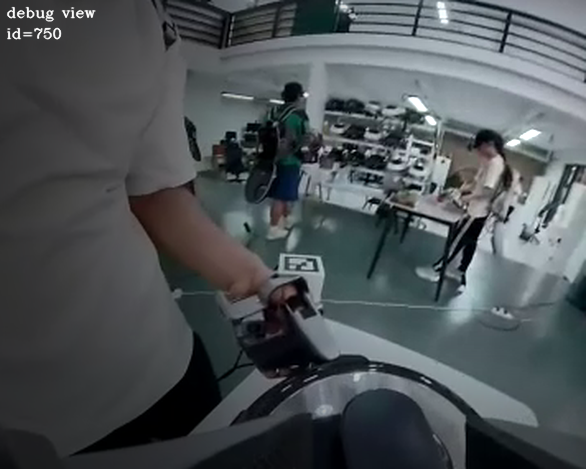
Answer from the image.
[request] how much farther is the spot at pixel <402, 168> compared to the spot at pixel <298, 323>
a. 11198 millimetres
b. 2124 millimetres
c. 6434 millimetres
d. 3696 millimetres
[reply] d. 3696 millimetres
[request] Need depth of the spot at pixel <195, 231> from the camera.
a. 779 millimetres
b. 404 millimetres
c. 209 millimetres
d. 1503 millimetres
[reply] b. 404 millimetres
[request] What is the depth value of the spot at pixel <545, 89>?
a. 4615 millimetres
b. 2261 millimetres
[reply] b. 2261 millimetres
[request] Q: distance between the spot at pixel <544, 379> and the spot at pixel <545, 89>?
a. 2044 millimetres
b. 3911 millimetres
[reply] b. 3911 millimetres
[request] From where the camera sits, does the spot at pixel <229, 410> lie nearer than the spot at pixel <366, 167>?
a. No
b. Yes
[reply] b. Yes
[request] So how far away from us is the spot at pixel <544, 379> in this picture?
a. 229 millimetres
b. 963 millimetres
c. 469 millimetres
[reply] b. 963 millimetres
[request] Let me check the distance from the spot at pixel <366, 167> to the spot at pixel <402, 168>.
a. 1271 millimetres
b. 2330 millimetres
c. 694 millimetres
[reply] c. 694 millimetres
